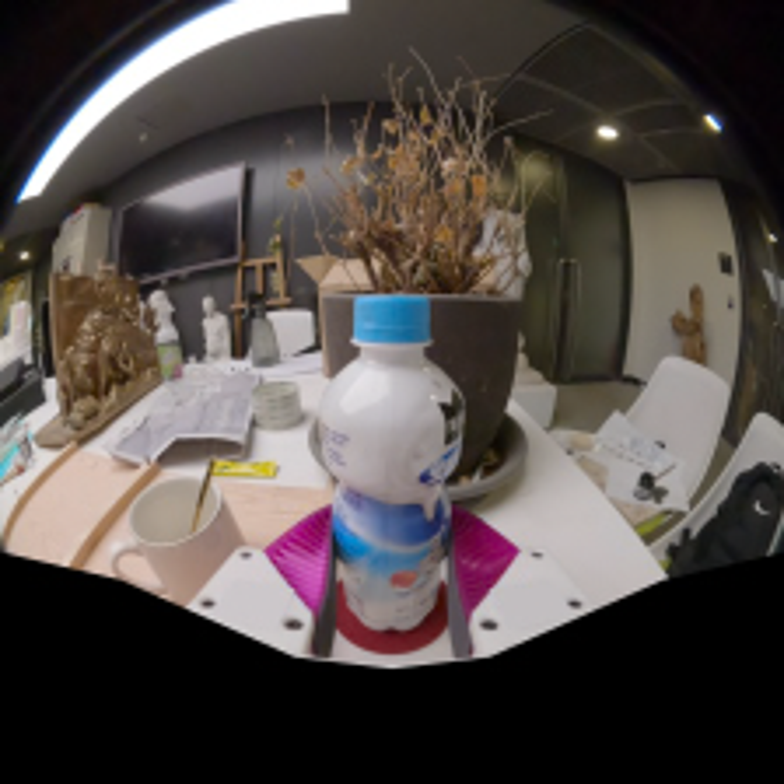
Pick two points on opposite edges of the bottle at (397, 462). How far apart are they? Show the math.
True span ≈ 4.5 cm
Opposite edges: (327, 462), (456, 462)
Span in the image = 456 − 327 = 129 px
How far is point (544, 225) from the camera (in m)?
2.498
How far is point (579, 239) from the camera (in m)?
2.532
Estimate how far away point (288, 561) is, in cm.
9.2
